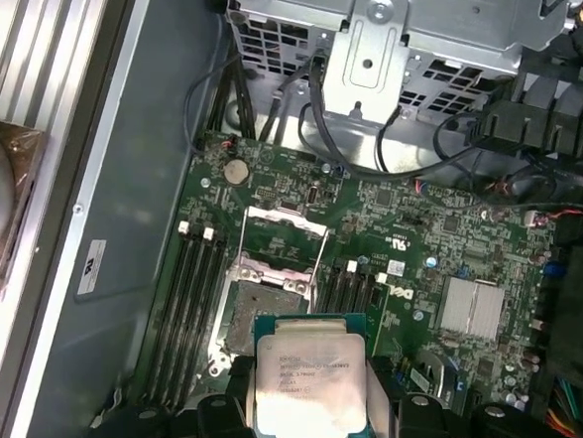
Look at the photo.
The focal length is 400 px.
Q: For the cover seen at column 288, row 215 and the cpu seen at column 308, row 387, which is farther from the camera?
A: the cover
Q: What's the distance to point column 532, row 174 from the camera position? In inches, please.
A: 12.0 in
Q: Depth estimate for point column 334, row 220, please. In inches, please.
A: 12.7 in
